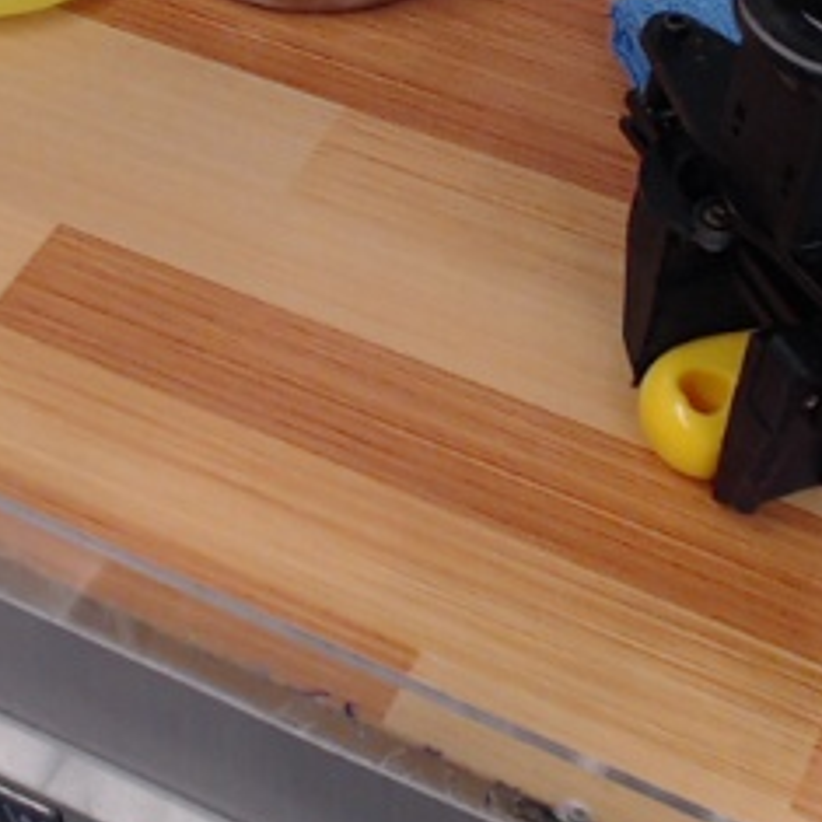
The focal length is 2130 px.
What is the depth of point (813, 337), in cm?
37.2
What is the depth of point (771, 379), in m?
0.374
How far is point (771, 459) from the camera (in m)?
0.382
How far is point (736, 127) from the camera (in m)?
0.373
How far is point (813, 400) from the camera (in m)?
0.368
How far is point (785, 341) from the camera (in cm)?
37.6
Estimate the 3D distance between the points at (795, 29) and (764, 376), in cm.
6.9
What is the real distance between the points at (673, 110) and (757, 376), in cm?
6.3
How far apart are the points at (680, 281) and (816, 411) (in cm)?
5.0
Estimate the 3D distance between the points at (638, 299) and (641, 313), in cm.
0.3
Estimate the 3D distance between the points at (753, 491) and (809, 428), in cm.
2.4
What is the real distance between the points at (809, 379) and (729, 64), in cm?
6.6
